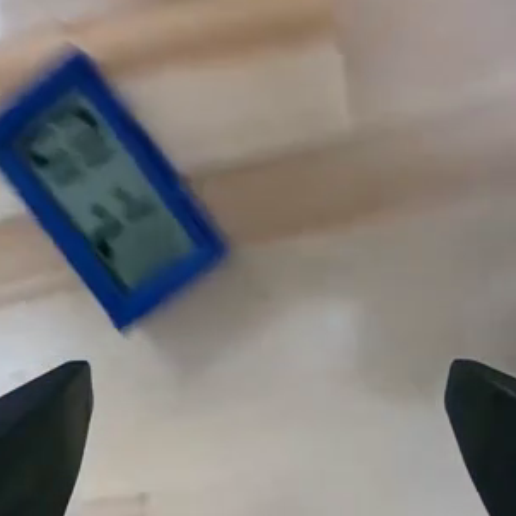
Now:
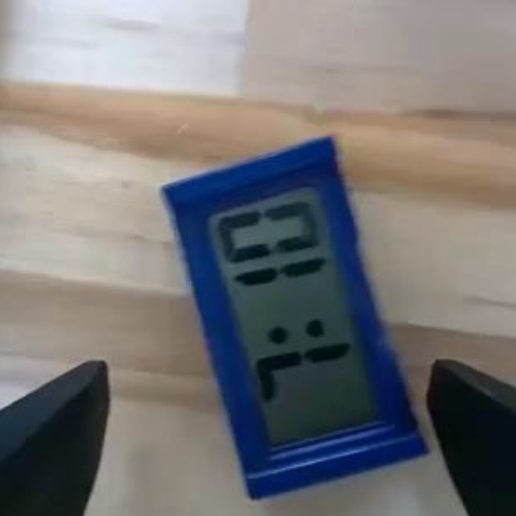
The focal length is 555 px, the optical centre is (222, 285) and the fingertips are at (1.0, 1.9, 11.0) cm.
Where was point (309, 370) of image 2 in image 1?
[132, 230]
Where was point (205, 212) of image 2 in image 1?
[10, 140]
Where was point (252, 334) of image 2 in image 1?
[81, 218]
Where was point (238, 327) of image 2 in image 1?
[70, 217]
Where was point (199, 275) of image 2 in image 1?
[27, 191]
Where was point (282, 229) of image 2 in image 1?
[71, 132]
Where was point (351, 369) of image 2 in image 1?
[161, 219]
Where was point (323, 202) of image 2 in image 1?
[91, 99]
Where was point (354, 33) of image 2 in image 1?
out of view
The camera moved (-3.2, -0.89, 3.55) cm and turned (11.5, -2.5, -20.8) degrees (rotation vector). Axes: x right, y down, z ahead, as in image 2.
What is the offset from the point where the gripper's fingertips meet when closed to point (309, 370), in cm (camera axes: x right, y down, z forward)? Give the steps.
In image 1: (132, 230)
Lens distortion: small
With the camera's turn undone = (132, 230) rotated by (-11.5, 2.5, 20.8) degrees = (162, 316)
Parallax in x = 162 - 309 = -147 px
Pixels from centre = 162 - 222 = -60 px
Depth = (focal length * move right - pixels from centre * move ahead) / parallax = (555 * (-3.2) - (-60) * 3.55) / (-147) = (-1776 - (-213)) / (-147) = -1563 / (-147) = 10.6 cm
Right of the camera = (x - centre x) * depth / focal length = (309 - 222) * 10.6 / 555 = 1.7 cm
Down from the camera = (y - centre y) * depth / focal length = (370 - 285) * 10.6 / 555 = 1.6 cm
From the fingertips = (right, down, depth) - fingertips = (1.7, 1.6, 10.6) - (1.0, 1.9, 11.0) = (0.7, -0.3, -0.4) cm
Between the fingers? yes
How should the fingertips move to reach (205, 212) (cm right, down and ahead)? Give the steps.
In image 1: (10, 140)
Lens distortion: small
With the camera's turn undone = (10, 140) rotated by (-11.5, 2.5, 20.8) degrees = (87, 196)
Parallax in x = 87 - 205 = -118 px
Pixels from centre = 87 - 222 = -135 px
Depth = (focal length * move right - pixels from centre * move ahead) / parallax = (555 * (-3.2) - (-135) * 3.55) / (-118) = (-1776 - (-479.25)) / (-118) = -1296.75 / (-118) = 11.0 cm
Right of the camera = (x - centre x) * depth / focal length = (205 - 222) * 11.0 / 555 = -0.3 cm
Down from the camera = (y - centre y) * depth / focal length = (212 - 285) * 11.0 / 555 = -1.4 cm
From the fingertips = (right, down, depth) - fingertips = (-0.3, -1.4, 11.0) - (1.0, 1.9, 11.0) = (-1.3, -3.3, 0.0) cm
Between the fingers? no
